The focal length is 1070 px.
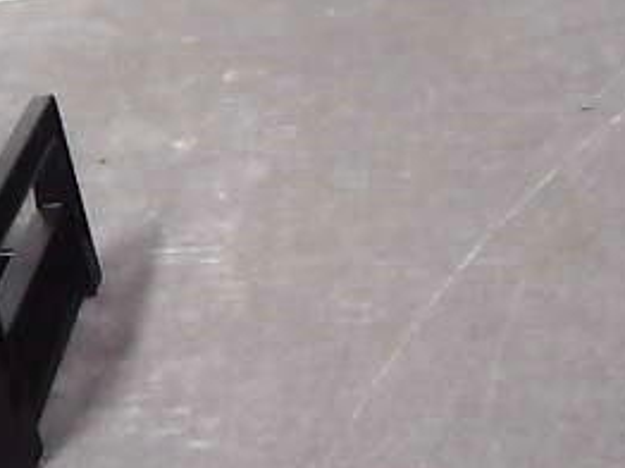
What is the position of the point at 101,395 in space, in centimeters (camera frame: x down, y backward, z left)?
(5.5, -35.8, 7.2)

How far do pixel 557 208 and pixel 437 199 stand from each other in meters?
0.05

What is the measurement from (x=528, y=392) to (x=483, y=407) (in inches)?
0.59

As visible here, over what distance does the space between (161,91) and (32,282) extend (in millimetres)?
255

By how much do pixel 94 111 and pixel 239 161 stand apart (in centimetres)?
11.6

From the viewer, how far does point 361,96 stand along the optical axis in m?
0.55

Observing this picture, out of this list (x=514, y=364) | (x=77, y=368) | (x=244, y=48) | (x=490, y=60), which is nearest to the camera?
(x=514, y=364)

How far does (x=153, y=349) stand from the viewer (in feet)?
1.24

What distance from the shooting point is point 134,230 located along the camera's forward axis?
0.46 meters

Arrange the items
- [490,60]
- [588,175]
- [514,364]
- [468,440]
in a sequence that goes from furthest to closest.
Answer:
[490,60] > [588,175] > [514,364] > [468,440]

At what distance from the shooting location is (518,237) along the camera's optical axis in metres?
0.42

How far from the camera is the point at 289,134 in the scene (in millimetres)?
524

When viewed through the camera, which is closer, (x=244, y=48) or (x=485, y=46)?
(x=485, y=46)

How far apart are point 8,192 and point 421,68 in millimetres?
293

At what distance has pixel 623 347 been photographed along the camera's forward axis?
0.35m

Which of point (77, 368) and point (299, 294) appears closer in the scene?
point (77, 368)

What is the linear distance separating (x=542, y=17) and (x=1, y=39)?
0.34 m

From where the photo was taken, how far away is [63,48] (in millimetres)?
669

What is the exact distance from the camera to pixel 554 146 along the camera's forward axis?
1.564ft

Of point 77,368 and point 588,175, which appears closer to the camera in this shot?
point 77,368

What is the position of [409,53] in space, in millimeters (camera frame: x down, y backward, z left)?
(-95, -595, -51)

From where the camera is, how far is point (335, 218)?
0.45 metres

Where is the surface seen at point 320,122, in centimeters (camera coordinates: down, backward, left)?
(-5.3, -53.1, -0.4)
